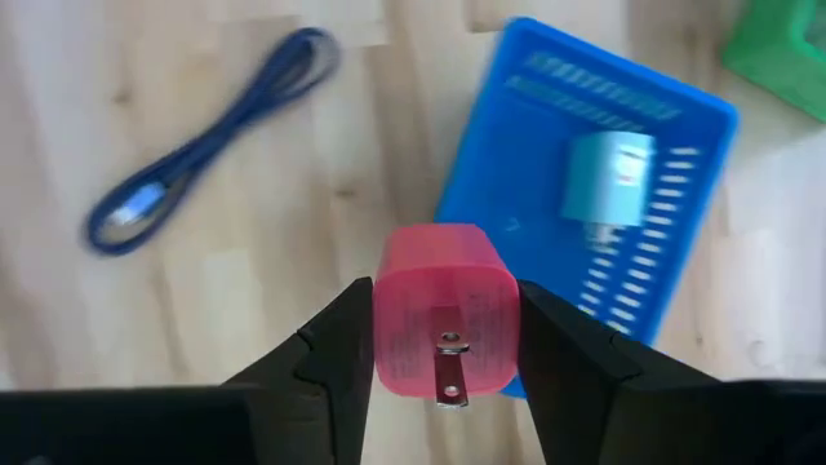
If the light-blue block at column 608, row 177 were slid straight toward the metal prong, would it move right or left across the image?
left
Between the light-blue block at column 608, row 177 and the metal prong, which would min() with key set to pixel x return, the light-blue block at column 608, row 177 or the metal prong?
the metal prong
